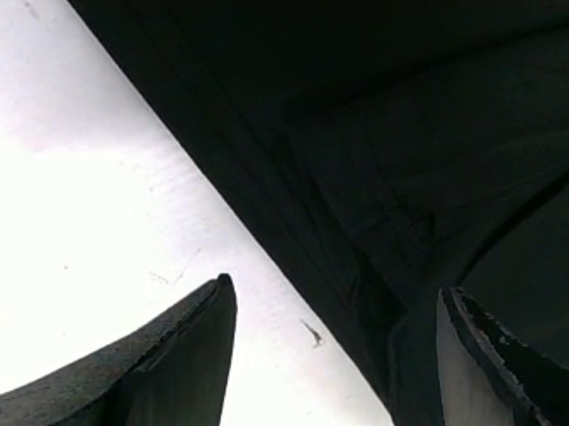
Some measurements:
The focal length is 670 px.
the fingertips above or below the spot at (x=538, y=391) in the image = Above
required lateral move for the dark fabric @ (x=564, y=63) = Right
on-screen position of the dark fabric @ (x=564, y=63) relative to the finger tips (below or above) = Above
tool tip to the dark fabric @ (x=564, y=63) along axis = 2.5in
